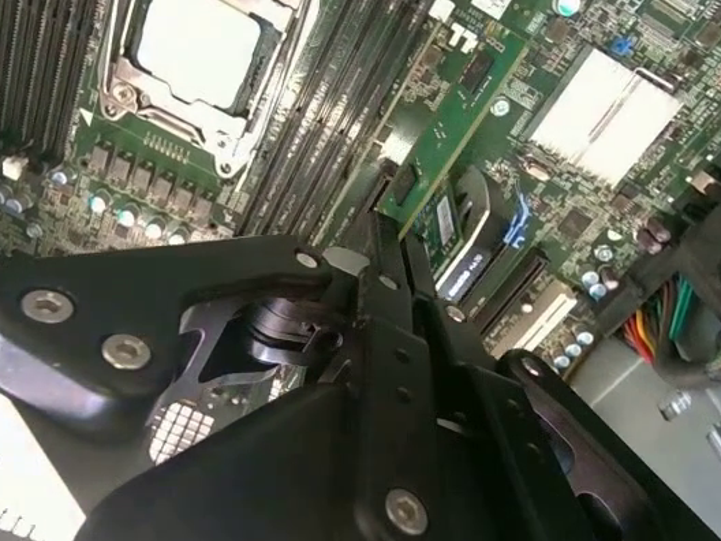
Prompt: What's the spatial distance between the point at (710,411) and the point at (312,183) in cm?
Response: 18.9 cm

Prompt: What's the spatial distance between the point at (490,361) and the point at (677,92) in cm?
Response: 16.7 cm

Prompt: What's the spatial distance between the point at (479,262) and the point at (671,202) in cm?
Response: 11.6 cm

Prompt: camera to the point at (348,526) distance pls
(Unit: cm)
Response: 6.3 cm

